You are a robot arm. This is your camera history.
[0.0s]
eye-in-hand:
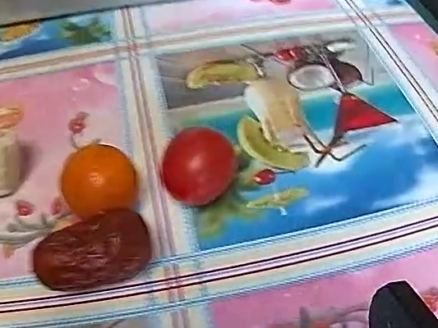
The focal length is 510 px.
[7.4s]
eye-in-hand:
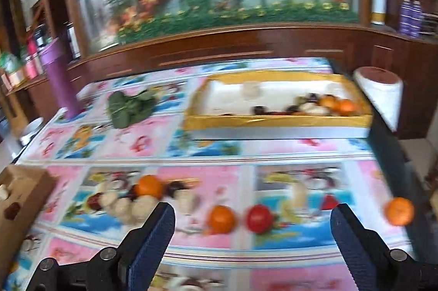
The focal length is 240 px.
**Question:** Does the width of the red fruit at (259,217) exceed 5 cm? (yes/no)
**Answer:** No

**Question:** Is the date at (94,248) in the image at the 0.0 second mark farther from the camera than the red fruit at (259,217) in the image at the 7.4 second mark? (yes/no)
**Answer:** No

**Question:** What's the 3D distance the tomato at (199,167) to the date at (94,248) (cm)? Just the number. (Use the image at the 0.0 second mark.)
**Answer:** 5.2

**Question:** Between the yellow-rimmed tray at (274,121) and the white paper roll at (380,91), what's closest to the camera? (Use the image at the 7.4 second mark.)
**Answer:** yellow-rimmed tray

